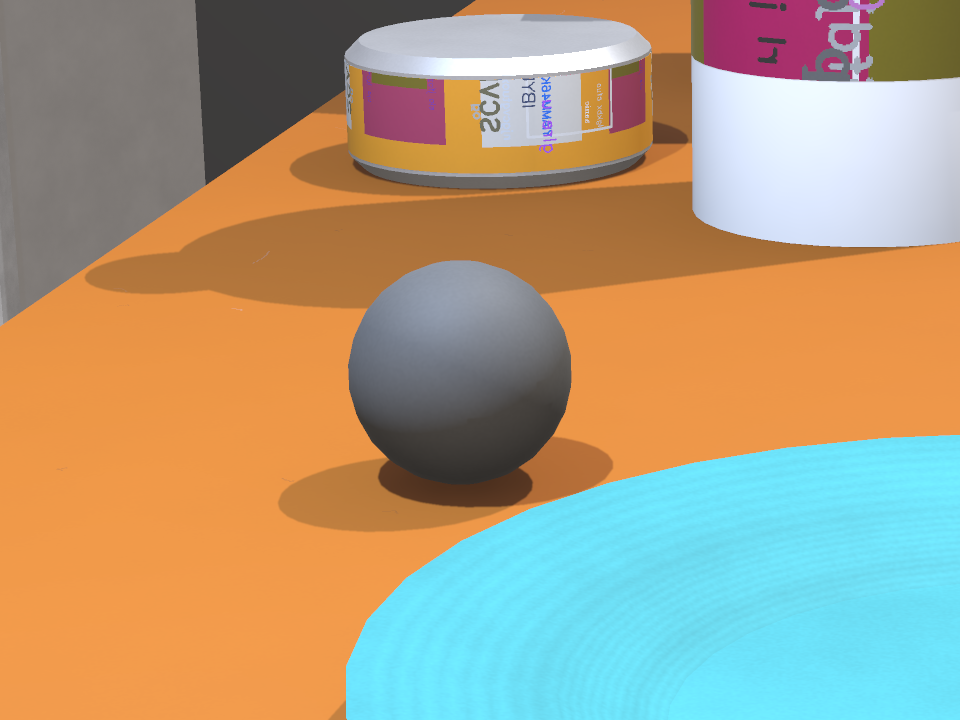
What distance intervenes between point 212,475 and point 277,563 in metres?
0.050

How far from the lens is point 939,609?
414 mm

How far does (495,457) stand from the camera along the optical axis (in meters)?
0.477

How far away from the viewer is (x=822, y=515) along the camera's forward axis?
1.433 ft

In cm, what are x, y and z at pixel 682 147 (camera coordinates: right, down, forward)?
(5.7, -6.0, 77.7)

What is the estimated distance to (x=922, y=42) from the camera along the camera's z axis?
642mm

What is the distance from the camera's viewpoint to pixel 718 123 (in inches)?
26.42

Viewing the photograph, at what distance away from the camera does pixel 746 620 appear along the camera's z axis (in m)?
0.410

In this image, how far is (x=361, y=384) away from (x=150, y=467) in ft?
0.167

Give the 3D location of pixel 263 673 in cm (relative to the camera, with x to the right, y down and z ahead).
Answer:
(-3.2, 4.7, 40.8)

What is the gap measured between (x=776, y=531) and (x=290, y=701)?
8.4cm

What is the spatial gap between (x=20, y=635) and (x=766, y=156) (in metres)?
0.288

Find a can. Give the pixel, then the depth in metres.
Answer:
[499, 100], 0.721 metres

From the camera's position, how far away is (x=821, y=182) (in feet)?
2.146

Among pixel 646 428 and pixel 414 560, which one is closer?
pixel 414 560

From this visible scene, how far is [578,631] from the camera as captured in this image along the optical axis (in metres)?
0.393

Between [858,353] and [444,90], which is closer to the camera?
[858,353]
